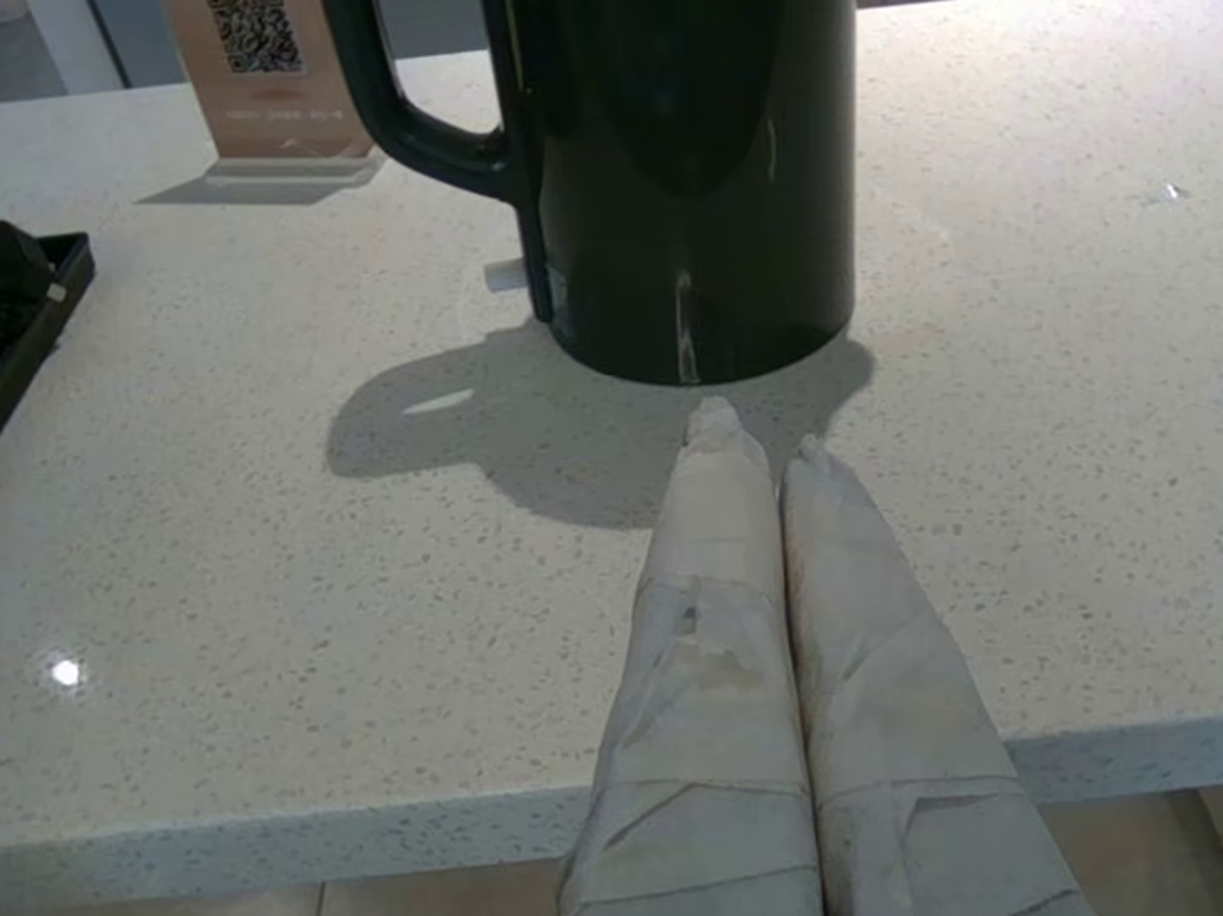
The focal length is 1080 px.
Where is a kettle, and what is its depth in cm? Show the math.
Location: (677, 148)
Opposite edges: (406, 166), (855, 166)
Size in pixels = 855 − 406 = 449 px
True size ≈ 17.2 cm
Distance from the camera = focal length × true size ÷ size in pixels = 1080 × 17.2 ÷ 449 = 41.4 cm
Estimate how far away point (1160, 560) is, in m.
0.361
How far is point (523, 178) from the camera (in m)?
0.414
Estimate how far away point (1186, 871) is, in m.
1.122
